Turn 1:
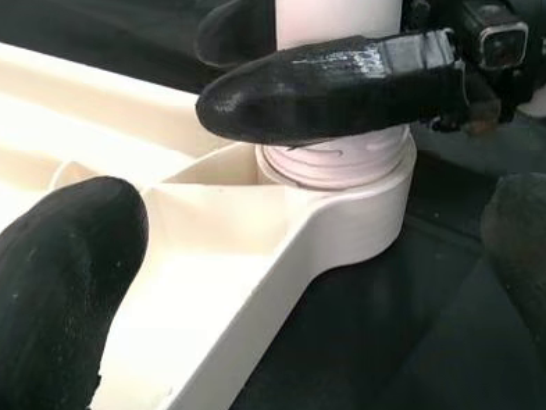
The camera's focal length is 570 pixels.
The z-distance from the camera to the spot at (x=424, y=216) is 22.7 cm.
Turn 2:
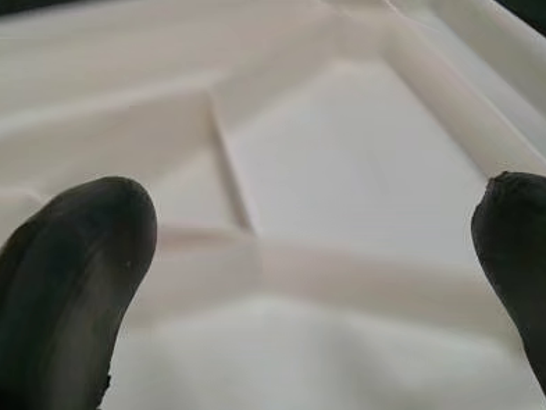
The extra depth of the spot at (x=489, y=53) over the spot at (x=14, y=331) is 22.1 cm.
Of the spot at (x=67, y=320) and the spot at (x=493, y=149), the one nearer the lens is the spot at (x=67, y=320).
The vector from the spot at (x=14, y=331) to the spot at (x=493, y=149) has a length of 19.8 cm.
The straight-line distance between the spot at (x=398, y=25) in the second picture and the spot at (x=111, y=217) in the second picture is 26.1 cm.
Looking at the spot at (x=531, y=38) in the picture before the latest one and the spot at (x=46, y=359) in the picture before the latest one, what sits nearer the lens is the spot at (x=46, y=359) in the picture before the latest one.
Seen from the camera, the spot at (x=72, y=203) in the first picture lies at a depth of 8.3 cm.
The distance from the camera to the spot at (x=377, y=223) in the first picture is 20.4 cm.
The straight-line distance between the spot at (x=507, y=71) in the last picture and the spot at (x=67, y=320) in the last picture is 26.1 cm.
